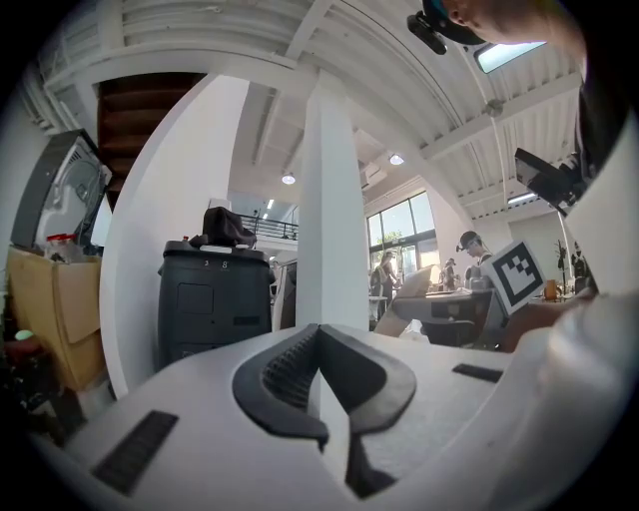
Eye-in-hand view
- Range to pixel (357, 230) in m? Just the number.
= 0.56
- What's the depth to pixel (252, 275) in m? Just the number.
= 0.66
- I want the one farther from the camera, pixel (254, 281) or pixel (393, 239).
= pixel (393, 239)
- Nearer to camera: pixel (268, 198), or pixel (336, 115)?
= pixel (336, 115)
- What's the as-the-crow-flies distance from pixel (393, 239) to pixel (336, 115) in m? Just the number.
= 5.89
